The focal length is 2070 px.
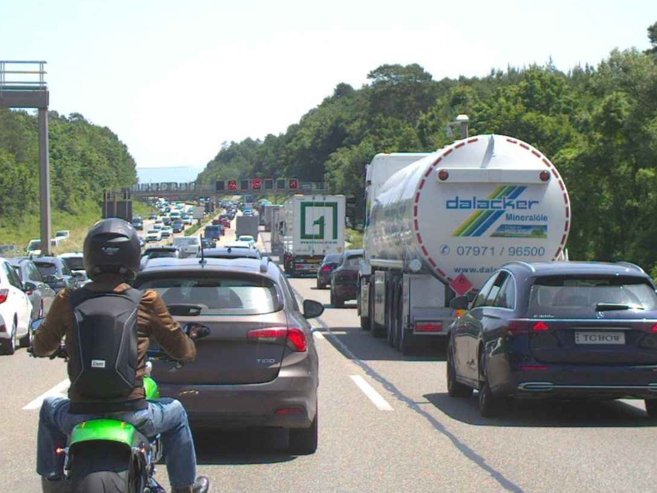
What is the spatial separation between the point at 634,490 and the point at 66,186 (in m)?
67.2

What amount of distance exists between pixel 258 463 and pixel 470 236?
52.8 ft

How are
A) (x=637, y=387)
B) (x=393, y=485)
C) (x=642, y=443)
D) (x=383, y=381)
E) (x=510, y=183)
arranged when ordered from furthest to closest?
1. (x=510, y=183)
2. (x=383, y=381)
3. (x=637, y=387)
4. (x=642, y=443)
5. (x=393, y=485)

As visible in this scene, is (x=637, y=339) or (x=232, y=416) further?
(x=637, y=339)

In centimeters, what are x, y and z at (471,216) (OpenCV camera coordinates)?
(212, -44, 3080)

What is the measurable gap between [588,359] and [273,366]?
14.7ft

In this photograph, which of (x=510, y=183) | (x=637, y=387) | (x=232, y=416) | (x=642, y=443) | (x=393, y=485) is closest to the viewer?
(x=393, y=485)

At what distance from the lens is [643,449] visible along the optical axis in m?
16.5

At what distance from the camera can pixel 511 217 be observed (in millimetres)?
30739

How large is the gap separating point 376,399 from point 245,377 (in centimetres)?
724

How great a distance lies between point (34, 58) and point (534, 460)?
65.8 meters

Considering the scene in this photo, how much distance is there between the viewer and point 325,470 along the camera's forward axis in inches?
571

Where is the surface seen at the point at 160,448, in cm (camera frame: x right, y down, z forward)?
(-78, 93, 962)

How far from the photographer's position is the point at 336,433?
17651 mm

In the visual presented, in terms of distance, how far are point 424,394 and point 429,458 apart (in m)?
7.18

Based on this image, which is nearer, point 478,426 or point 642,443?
point 642,443

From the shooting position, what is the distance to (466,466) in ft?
49.1

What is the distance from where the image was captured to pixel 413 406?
2067 centimetres

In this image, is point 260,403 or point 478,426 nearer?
point 260,403

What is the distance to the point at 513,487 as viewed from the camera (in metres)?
13.7

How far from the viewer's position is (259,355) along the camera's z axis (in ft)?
48.6

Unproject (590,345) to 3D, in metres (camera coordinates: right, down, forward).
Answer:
(2.29, 0.86, 18.24)

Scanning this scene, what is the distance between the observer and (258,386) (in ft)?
48.5
